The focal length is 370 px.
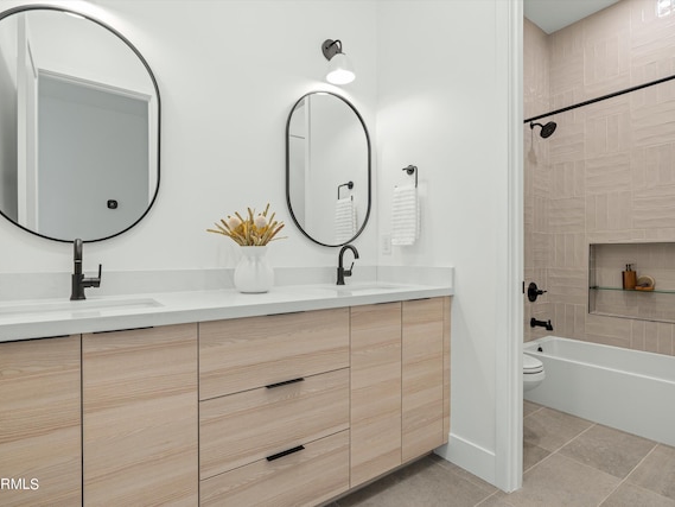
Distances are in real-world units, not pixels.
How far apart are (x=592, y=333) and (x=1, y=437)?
11.2ft

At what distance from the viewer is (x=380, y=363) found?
155 centimetres

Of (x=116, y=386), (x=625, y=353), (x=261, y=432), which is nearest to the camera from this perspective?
(x=116, y=386)

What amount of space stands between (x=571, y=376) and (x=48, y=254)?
9.48ft

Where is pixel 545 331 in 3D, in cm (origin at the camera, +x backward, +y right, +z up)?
(-303, 169, -64)

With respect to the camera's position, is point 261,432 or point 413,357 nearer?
point 261,432

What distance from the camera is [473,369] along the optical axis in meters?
1.76

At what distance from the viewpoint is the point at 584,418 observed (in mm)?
2309

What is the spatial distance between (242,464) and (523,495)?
3.93 ft

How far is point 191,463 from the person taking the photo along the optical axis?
110 cm

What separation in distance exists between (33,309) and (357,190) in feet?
5.37

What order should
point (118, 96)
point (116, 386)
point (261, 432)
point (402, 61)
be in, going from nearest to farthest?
point (116, 386) → point (261, 432) → point (118, 96) → point (402, 61)

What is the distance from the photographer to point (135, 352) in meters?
1.02

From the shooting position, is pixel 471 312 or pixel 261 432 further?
pixel 471 312

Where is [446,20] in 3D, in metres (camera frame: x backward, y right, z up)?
(-1.88, 0.55, 1.18)

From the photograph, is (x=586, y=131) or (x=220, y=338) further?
(x=586, y=131)

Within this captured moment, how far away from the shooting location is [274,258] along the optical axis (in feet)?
6.39

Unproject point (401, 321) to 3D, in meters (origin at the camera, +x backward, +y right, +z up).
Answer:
(-1.63, 0.28, -0.30)

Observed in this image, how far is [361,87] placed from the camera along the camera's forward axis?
2.29 meters

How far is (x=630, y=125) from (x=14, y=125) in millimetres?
3594

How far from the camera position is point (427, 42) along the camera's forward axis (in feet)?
6.49

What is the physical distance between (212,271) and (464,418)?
1.40 meters

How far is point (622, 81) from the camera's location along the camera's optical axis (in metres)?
2.77
